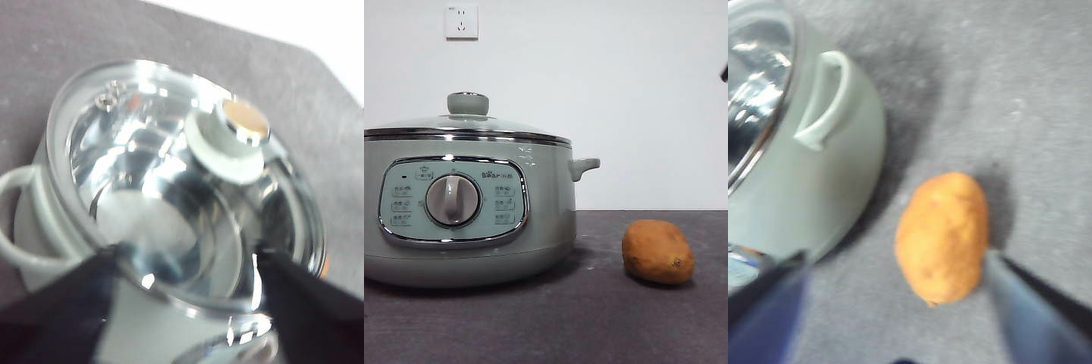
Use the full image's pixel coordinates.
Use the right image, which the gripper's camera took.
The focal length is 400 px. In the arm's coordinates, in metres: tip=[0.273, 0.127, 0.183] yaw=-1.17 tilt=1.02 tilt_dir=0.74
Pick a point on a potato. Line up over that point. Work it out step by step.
Potato: pixel (944, 235)
Spot straight below the gripper: (1020, 345)
Error right in the image: about -0.027 m
Error up in the image: about 0.061 m
Image right, in the arm's axes = (cos(yaw), sin(yaw)) = (cos(-1.17), sin(-1.17)) = (0.390, -0.921)
Image up, in the arm's axes = (-sin(yaw), cos(yaw)) = (0.921, 0.390)
Move = error right * image right + error up * image up = -0.027 * (0.390, -0.921) + 0.061 * (0.921, 0.390) = (0.046, 0.049) m
Goal = tip + move = (0.273, 0.127) + (0.046, 0.049) = (0.319, 0.176) m
Distance to move = sqrt(0.046^2 + 0.049^2) = 0.067 m
Lined up before the move (within 0.02 m)? 0.067 >= 0.02, so no
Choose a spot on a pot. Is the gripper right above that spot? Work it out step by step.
Pot: pixel (787, 175)
Spot straight below the gripper: (1020, 345)
Error right in the image: about -0.122 m
Error up in the image: about 0.105 m
Image right, in the arm's axes = (cos(yaw), sin(yaw)) = (cos(-1.17), sin(-1.17)) = (0.390, -0.921)
Image up, in the arm's axes = (-sin(yaw), cos(yaw)) = (0.921, 0.390)
Move = error right * image right + error up * image up = -0.122 * (0.390, -0.921) + 0.105 * (0.921, 0.390) = (0.049, 0.153) m
Goal = tip + move = (0.273, 0.127) + (0.049, 0.153) = (0.322, 0.280) m
Distance to move = sqrt(0.049^2 + 0.153^2) = 0.161 m
Lined up (within 0.02 m)? 0.161 >= 0.02, so no
